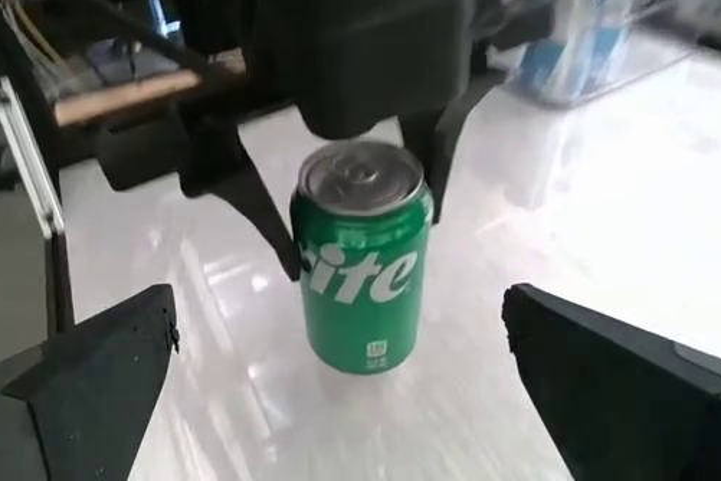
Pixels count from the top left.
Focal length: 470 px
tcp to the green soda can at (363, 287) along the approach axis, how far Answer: I'd say 8.6 centimetres.
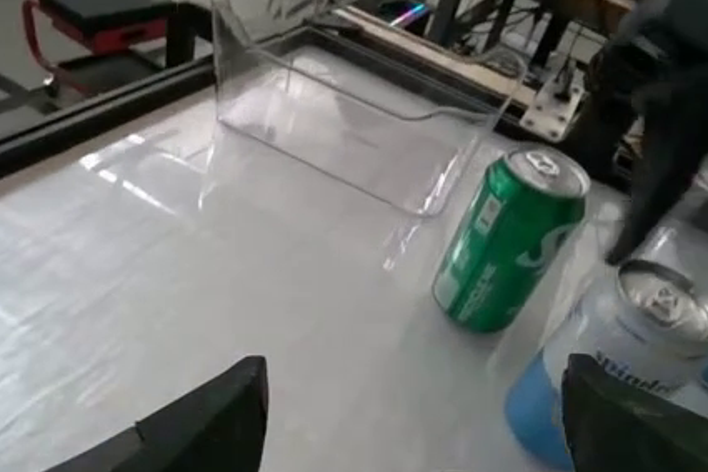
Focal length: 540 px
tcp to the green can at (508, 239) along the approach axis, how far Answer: I'd say 22.3 centimetres.
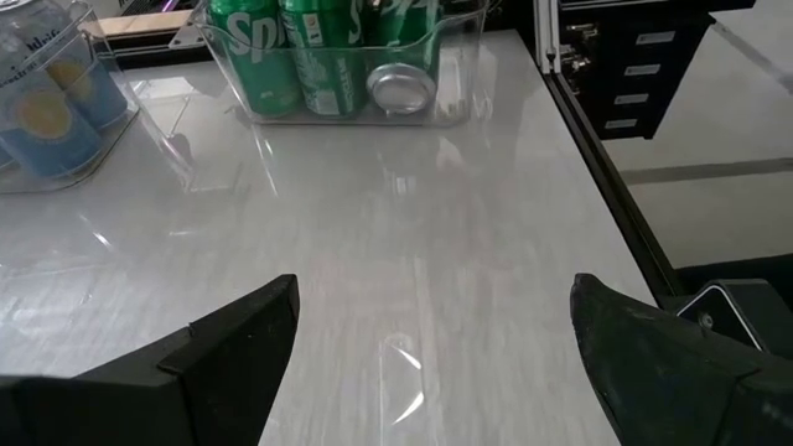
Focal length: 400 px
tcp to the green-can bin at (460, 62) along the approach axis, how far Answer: I'd say 29.7 centimetres.
